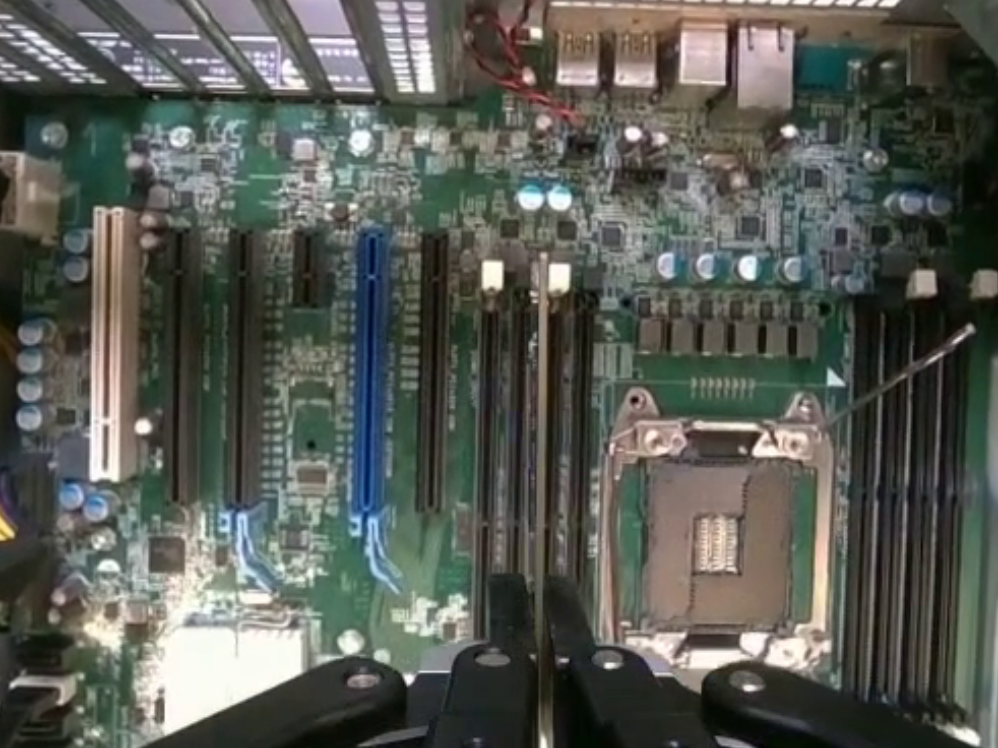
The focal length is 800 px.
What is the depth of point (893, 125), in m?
0.265
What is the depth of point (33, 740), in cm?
25.6
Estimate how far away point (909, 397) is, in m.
0.264
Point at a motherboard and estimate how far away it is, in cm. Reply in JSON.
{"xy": [358, 360], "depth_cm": 25.5}
